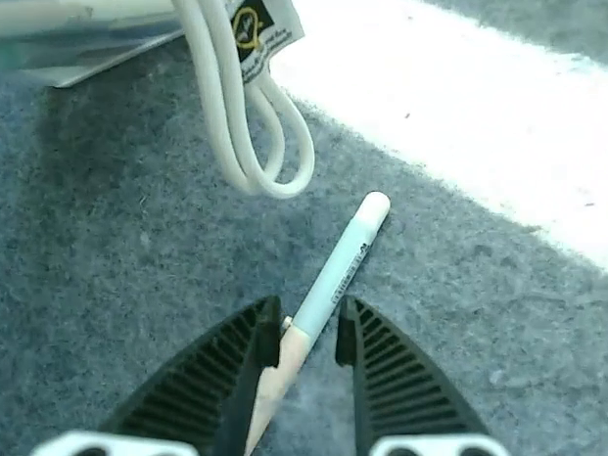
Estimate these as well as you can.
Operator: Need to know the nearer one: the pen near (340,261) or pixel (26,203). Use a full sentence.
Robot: Of pixel (26,203) and the pen near (340,261), the one nearer the lens is the pen near (340,261).
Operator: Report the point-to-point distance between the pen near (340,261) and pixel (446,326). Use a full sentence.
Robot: The distance separating the pen near (340,261) and pixel (446,326) is roughly 1.9 inches.
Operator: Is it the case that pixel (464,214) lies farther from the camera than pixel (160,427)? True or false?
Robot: True.
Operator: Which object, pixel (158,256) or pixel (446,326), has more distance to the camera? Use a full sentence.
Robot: In terms of distance to the camera, between pixel (158,256) and pixel (446,326) the larger belongs to pixel (158,256).
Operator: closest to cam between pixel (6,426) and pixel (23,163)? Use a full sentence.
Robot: Of pixel (23,163) and pixel (6,426), the one nearer the lens is pixel (6,426).
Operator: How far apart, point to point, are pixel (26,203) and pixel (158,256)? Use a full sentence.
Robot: The vector from pixel (26,203) to pixel (158,256) has a length of 3.5 inches.
